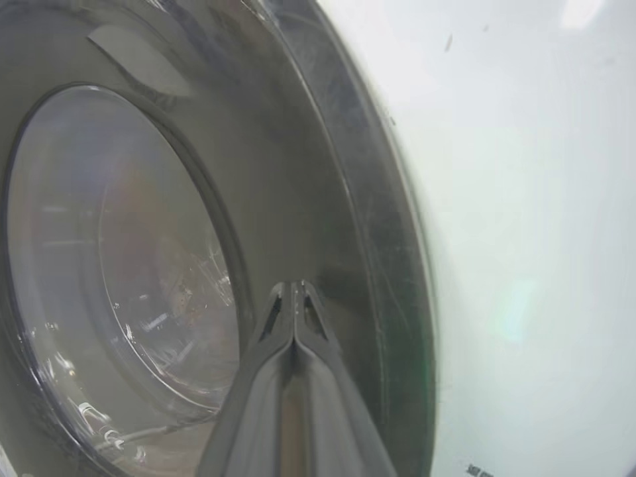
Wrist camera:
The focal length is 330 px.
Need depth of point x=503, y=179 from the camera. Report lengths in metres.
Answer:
0.101 m
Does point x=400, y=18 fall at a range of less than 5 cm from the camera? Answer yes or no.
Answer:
No
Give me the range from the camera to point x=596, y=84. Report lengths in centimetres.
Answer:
9.0 cm
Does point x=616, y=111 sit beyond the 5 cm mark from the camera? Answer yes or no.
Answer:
Yes
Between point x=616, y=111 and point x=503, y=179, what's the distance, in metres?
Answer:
0.031 m
